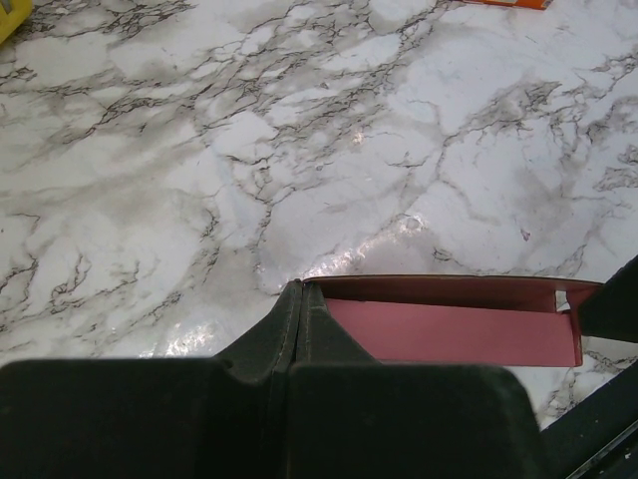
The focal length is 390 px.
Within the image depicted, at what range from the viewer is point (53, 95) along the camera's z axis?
0.254 metres

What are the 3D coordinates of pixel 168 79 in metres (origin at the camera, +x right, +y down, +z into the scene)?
(-0.107, -0.116, 0.272)

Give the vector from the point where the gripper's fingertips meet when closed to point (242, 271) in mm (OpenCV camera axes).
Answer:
(-42, -2, 89)

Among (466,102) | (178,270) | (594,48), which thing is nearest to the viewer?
(178,270)

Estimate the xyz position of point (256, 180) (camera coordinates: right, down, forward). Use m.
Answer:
(-0.043, -0.042, 0.259)

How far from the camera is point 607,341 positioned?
0.262 meters

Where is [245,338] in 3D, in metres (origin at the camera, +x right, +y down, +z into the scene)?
(-0.018, 0.022, 0.091)

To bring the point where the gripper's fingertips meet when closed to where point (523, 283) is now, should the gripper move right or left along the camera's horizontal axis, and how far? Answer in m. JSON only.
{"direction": "right", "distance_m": 0.087}

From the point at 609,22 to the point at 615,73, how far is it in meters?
0.062

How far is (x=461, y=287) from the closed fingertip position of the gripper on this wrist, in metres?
0.062

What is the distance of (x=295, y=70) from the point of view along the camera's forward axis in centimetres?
29.2

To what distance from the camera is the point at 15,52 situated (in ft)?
0.851

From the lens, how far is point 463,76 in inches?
12.47

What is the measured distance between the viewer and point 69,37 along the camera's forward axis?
0.270 metres

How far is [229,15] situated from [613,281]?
30.4 centimetres

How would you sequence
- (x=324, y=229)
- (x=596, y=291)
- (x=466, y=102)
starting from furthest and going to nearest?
(x=466, y=102)
(x=324, y=229)
(x=596, y=291)

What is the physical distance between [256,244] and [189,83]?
12.9 cm

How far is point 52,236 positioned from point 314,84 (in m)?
0.201

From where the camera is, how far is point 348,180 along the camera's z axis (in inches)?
10.61

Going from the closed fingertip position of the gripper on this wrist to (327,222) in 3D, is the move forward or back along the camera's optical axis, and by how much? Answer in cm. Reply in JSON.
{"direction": "forward", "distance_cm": 10.8}

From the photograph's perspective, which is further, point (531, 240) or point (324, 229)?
point (531, 240)

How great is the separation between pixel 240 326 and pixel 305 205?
8.8cm

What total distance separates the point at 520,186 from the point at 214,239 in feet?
0.739

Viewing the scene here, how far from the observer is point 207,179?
0.831 ft

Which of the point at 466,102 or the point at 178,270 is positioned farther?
the point at 466,102

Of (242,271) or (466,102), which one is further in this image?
(466,102)

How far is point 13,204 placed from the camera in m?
0.229
